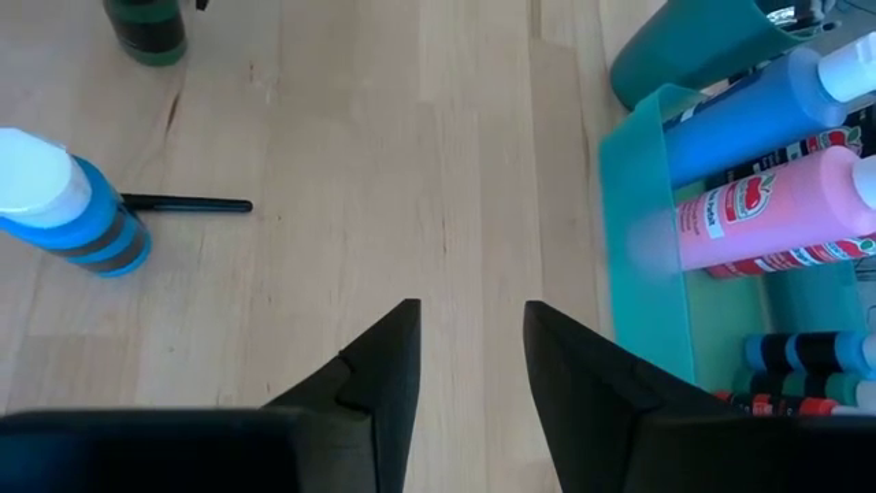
sideways and up-down fingertip shift to the green bottle at (147, 19): 153 mm to the left, then 83 mm up
gripper approach distance the green bottle at (147, 19): 145 mm
the blue bottle at (783, 104) horizontal side vs hand: right
end effector approach offset of the blue bottle at (783, 104): 158 mm
